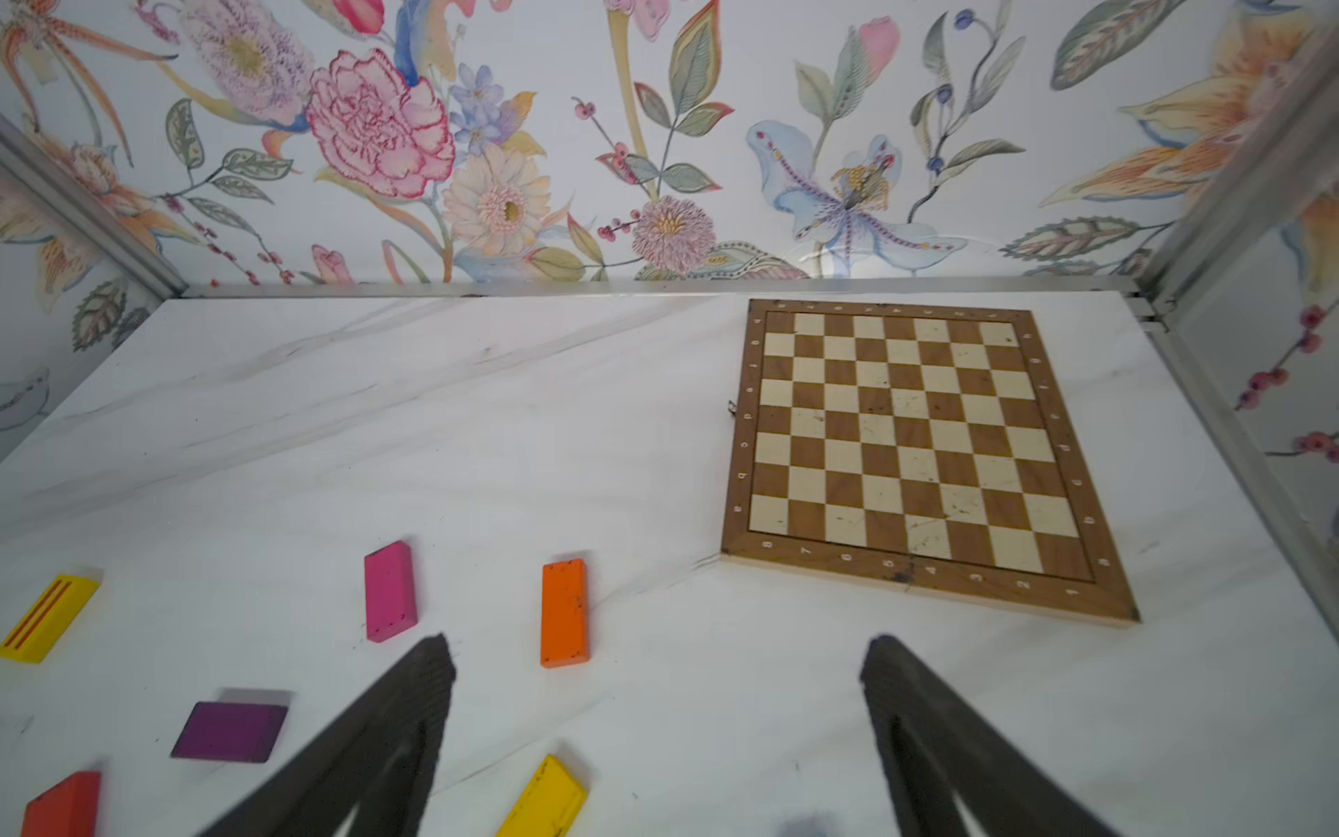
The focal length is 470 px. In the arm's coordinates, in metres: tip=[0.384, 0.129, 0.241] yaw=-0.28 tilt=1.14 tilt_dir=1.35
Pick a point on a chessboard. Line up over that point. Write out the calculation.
Chessboard: pixel (906, 434)
Where the gripper would land: (709, 757)
Error right in the picture ≈ 0.163 m
Error up in the picture ≈ 0.185 m
Picture right, in the arm's axes = (cos(yaw), sin(yaw)) = (cos(-0.28), sin(-0.28)) = (0.961, -0.276)
Picture up, in the arm's axes = (-sin(yaw), cos(yaw)) = (0.276, 0.961)
Move = error right · picture right + error up · picture up = 0.163 · (0.961, -0.276) + 0.185 · (0.276, 0.961) = (0.208, 0.133) m
New position = tip + move = (0.384, 0.129) + (0.208, 0.133) = (0.592, 0.262) m
Length of the move = √(0.208² + 0.133²) = 0.247 m
Lined up before moving (within 0.02 m)? 0.247 ≥ 0.02, so no
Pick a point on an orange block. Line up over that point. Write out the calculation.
Orange block: pixel (563, 613)
Where the gripper would land: (709, 757)
Error right in the picture ≈ -0.093 m
Error up in the picture ≈ 0.073 m
Picture right, in the arm's axes = (cos(yaw), sin(yaw)) = (cos(-0.28), sin(-0.28)) = (0.961, -0.276)
Picture up, in the arm's axes = (-sin(yaw), cos(yaw)) = (0.276, 0.961)
Move = error right · picture right + error up · picture up = -0.093 · (0.961, -0.276) + 0.073 · (0.276, 0.961) = (-0.069, 0.096) m
New position = tip + move = (0.384, 0.129) + (-0.069, 0.096) = (0.315, 0.225) m
Length of the move = √((-0.069)² + 0.096²) = 0.118 m
Lined up before moving (within 0.02 m)? 0.118 ≥ 0.02, so no
